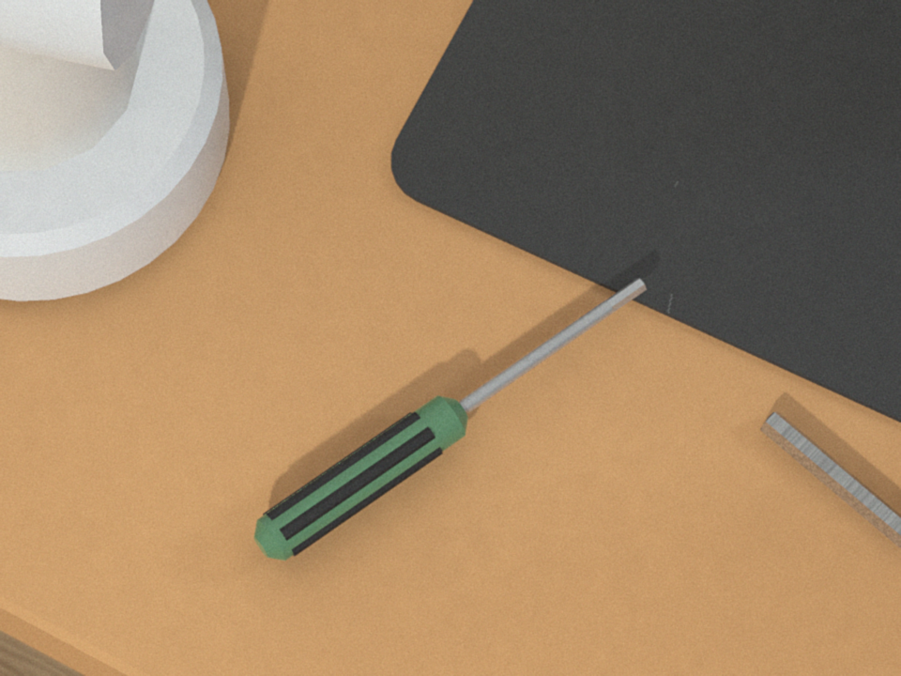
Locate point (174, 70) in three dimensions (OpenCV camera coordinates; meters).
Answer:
(-0.065, -0.063, 0.808)

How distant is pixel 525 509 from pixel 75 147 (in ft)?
0.44

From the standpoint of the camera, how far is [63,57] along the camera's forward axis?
719 mm

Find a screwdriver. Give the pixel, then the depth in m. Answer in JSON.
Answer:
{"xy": [401, 451], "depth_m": 0.795}

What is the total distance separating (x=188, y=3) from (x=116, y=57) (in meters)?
0.10

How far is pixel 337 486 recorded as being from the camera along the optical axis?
792 mm

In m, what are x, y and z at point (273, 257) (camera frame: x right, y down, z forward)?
(-0.043, -0.019, 0.829)

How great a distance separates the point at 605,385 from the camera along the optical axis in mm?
817

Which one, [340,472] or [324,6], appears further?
[324,6]

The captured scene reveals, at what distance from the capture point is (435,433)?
798 mm

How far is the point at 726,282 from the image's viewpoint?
0.82m

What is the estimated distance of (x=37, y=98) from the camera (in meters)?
0.77

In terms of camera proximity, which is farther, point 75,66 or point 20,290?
point 20,290

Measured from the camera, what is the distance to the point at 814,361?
816 millimetres

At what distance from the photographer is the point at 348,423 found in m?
0.81

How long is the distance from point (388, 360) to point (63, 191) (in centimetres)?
8.7

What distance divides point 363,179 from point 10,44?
0.14m
